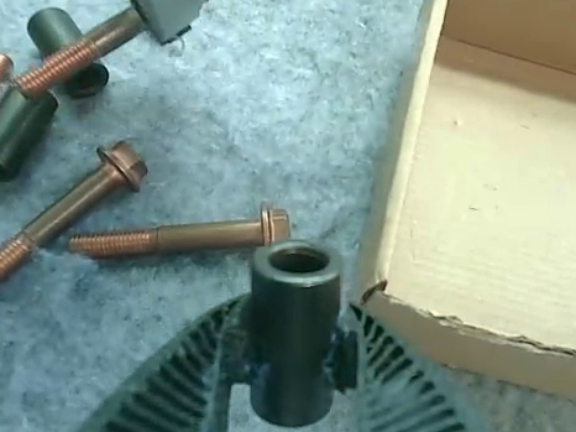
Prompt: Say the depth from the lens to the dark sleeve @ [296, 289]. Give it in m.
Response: The camera is 0.106 m from the dark sleeve @ [296, 289].

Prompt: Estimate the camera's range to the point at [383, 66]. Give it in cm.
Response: Looks like 24.8 cm.

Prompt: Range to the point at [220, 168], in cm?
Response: Somewhere near 21.8 cm.

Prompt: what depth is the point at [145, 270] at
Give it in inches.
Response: 7.8 in.

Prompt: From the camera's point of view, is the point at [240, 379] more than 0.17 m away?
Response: No

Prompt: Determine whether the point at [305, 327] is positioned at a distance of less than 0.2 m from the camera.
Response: Yes

